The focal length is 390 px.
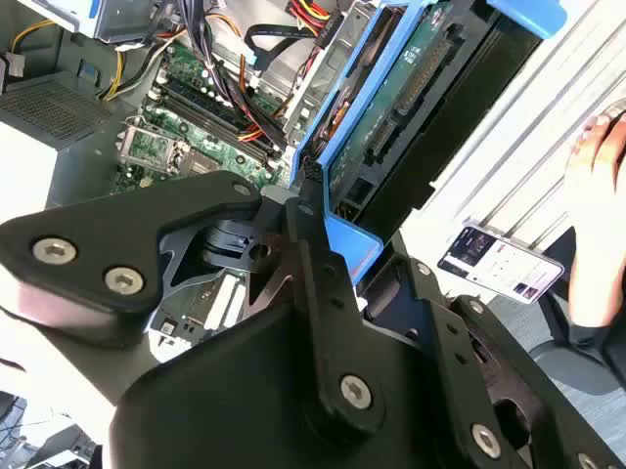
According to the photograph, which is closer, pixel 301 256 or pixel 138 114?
pixel 301 256

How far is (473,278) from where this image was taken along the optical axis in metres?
0.541

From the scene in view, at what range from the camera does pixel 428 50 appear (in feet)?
0.371

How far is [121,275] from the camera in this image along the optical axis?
6.8 centimetres

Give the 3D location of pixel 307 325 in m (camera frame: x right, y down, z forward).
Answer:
(-0.001, 0.018, 0.075)

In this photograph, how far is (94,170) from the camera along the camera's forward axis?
1.403 ft

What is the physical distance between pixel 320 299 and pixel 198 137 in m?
0.424

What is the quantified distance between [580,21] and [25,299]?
50.6 cm

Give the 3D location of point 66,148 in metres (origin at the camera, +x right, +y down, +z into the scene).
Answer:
(-0.220, -0.076, 0.344)

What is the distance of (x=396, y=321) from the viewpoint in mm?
114

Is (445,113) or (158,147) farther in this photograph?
(158,147)

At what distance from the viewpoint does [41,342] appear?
0.207 feet

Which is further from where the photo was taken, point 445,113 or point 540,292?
point 540,292

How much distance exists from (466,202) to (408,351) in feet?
1.470

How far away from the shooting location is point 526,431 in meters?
0.092

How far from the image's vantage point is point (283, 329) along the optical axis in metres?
0.077

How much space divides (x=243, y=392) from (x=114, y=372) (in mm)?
22

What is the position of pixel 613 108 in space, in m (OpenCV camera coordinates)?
(0.329, -0.135, 0.417)

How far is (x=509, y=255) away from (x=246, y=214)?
0.502 m

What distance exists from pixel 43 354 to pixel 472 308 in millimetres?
108

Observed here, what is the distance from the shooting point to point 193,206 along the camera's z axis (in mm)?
93

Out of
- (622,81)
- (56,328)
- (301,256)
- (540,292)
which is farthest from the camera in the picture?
(540,292)

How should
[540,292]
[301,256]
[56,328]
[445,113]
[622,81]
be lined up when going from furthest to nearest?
1. [540,292]
2. [622,81]
3. [445,113]
4. [301,256]
5. [56,328]
